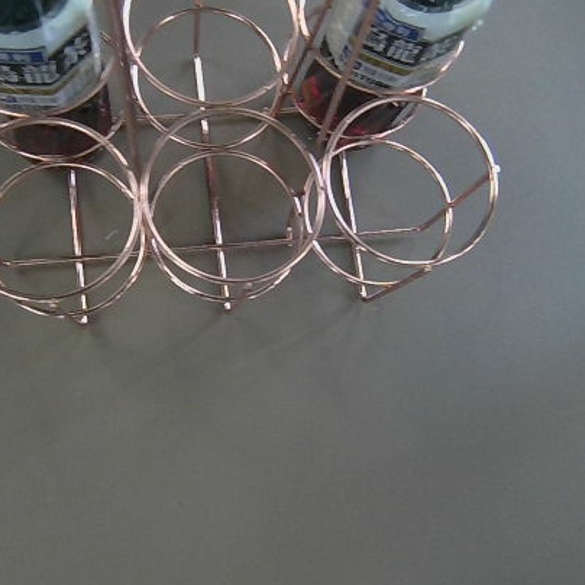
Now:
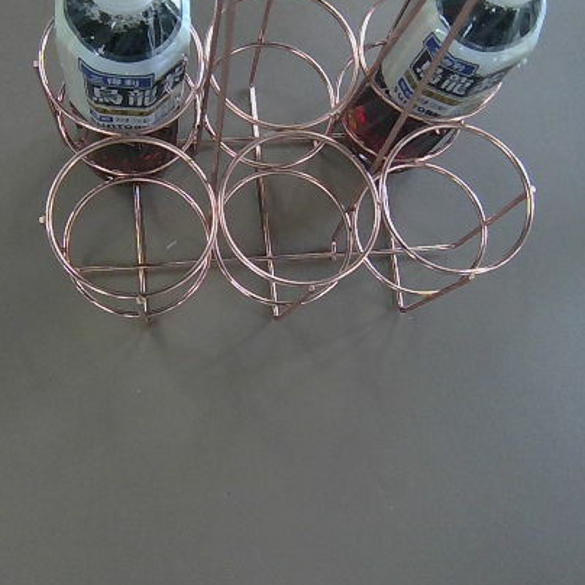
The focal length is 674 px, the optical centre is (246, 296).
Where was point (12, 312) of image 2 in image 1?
out of view
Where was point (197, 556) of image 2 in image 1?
[141, 570]
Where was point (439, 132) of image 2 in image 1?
[397, 105]
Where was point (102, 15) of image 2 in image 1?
out of view
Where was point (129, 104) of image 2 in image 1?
[28, 82]
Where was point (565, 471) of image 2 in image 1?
[541, 471]
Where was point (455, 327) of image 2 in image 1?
[422, 318]
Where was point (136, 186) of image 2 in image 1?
[68, 170]
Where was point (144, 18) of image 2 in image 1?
out of view
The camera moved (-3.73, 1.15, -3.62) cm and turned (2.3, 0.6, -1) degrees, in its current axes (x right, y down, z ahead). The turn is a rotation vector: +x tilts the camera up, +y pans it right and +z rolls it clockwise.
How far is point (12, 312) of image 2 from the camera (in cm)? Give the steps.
Match in image 1: out of view, so can't triangulate
Estimated depth ≈ 43.7 cm
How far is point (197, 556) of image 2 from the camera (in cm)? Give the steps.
Match in image 1: (141, 570)
Lens distortion: small
With the camera's turn undone = (141, 570) rotated by (-2.3, -0.6, 1) degrees = (127, 601)
Shift in x = 127 - 197 = -70 px
Pixels from centre = 127 - 246 = -119 px
Depth = (focal length · move right - pixels from centre · move ahead) / shift = (674 · (-3.73) - (-119) · (-3.62)) / (-70) = (-2514.02 - 430.78) / (-70) = -2944.8 / (-70) = 42.1 cm
